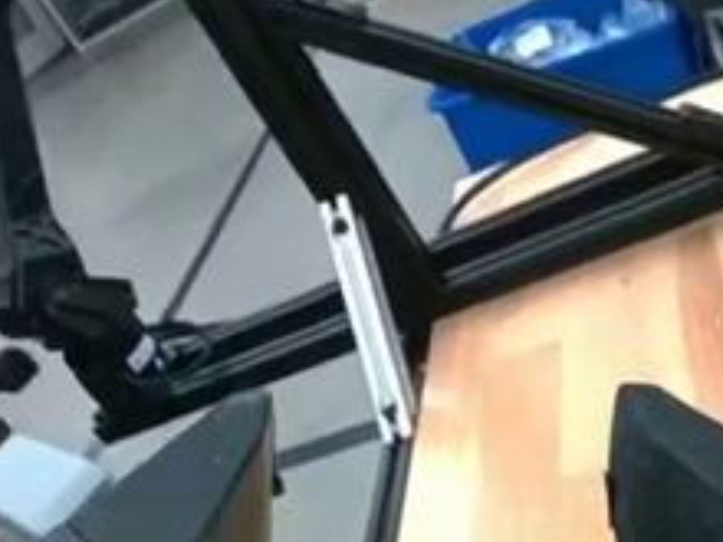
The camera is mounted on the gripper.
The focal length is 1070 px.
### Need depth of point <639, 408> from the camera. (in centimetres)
That's 10.0 cm.

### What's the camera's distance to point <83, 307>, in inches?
That's 29.0 in.

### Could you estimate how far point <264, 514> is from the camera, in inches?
3.7 in or so.

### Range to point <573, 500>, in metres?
Approximately 0.496 m.

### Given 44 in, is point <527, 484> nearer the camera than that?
Yes

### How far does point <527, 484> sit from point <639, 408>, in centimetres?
Somewhere around 43.4 cm.

